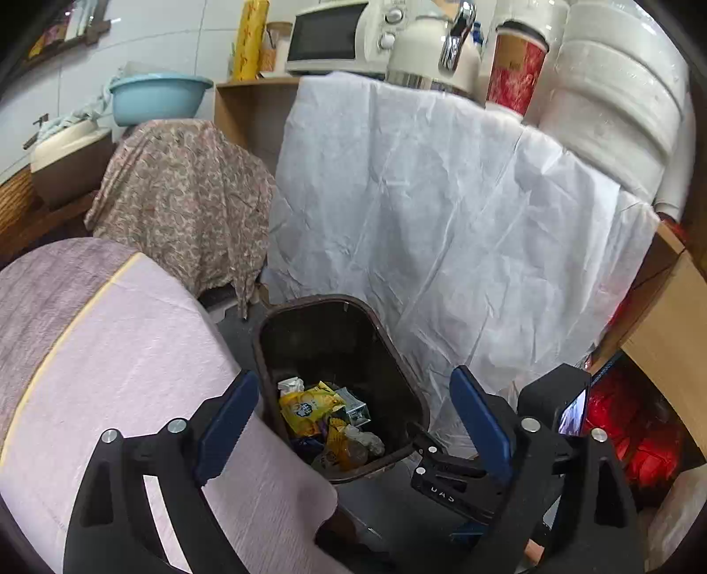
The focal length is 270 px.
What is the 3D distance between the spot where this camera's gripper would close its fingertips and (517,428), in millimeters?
81

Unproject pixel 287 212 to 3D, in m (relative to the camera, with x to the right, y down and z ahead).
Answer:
(-0.166, -0.206, 0.633)

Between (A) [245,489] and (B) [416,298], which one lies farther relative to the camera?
(B) [416,298]

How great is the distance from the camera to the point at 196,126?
0.516 metres

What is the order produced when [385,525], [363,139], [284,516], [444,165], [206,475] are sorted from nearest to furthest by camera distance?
[206,475], [284,516], [444,165], [363,139], [385,525]

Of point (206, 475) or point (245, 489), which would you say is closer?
point (206, 475)

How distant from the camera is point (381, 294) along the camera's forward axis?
1.743 ft

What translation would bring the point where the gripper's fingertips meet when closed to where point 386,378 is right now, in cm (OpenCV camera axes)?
(5.5, 10.5, 31.7)

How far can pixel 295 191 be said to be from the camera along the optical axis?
0.577 m

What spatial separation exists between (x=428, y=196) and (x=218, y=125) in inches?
40.80

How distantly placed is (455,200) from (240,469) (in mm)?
396

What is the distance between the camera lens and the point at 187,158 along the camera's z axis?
53.9 centimetres

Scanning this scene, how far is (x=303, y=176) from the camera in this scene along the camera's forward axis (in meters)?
0.543

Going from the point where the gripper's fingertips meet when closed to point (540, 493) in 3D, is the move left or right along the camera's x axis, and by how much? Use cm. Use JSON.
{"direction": "right", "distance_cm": 4.8}

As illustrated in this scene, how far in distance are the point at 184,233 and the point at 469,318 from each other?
734 millimetres

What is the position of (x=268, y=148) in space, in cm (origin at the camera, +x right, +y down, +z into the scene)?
(-35.6, -61.3, 96.3)

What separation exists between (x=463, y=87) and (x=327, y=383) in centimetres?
71.9

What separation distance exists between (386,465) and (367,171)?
1.534 ft

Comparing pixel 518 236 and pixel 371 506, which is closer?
pixel 518 236

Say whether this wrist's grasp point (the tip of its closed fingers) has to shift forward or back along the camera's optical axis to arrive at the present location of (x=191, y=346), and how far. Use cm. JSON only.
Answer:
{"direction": "forward", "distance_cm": 6.1}

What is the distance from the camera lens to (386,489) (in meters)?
0.701

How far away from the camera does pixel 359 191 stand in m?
0.474

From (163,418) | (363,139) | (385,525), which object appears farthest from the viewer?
(385,525)

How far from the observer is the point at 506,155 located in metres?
0.293

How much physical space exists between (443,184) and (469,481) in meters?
0.370

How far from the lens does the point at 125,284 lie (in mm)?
218

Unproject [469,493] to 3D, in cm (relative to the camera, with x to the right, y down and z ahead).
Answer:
(7.9, 13.5, 13.7)
